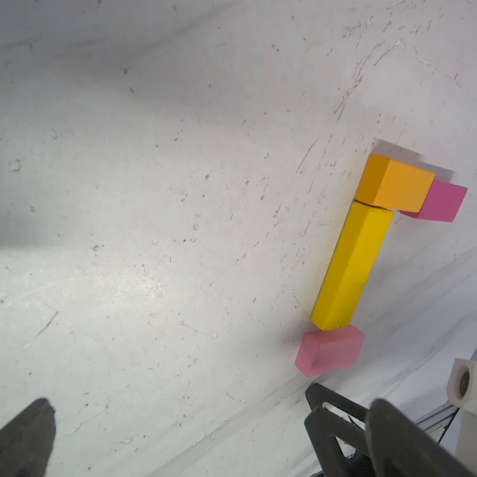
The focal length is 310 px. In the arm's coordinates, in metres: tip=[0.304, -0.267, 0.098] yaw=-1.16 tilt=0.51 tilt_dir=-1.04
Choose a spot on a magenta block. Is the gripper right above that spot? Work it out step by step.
Magenta block: at (444, 201)
Spot straight below the gripper: (137, 288)
Gap right in the image ≈ 0.243 m
Gap up in the image ≈ 0.010 m
Image right, in the arm's axes = (cos(yaw), sin(yaw)) = (cos(-1.16), sin(-1.16)) = (0.399, -0.917)
Image up, in the arm's axes = (-sin(yaw), cos(yaw)) = (0.917, 0.399)
Move = gap right × image right + gap up × image up = 0.243 × (0.399, -0.917) + 0.010 × (0.917, 0.399) = (0.106, -0.219) m
Goal = tip + move = (0.304, -0.267) + (0.106, -0.219) = (0.410, -0.486) m
Distance to move = √(0.106² + (-0.219)²) = 0.243 m
Lined up (within 0.02 m)? 0.243 ≥ 0.02, so no
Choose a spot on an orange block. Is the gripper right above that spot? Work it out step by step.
Orange block: at (393, 183)
Spot straight below the gripper: (137, 288)
Gap right in the image ≈ 0.169 m
Gap up in the image ≈ 0.032 m
Image right, in the arm's axes = (cos(yaw), sin(yaw)) = (cos(-1.16), sin(-1.16)) = (0.399, -0.917)
Image up, in the arm's axes = (-sin(yaw), cos(yaw)) = (0.917, 0.399)
Move = gap right × image right + gap up × image up = 0.169 × (0.399, -0.917) + 0.032 × (0.917, 0.399) = (0.097, -0.142) m
Goal = tip + move = (0.304, -0.267) + (0.097, -0.142) = (0.401, -0.409) m
Distance to move = √(0.097² + (-0.142)²) = 0.172 m
Lined up (within 0.02 m)? 0.172 ≥ 0.02, so no
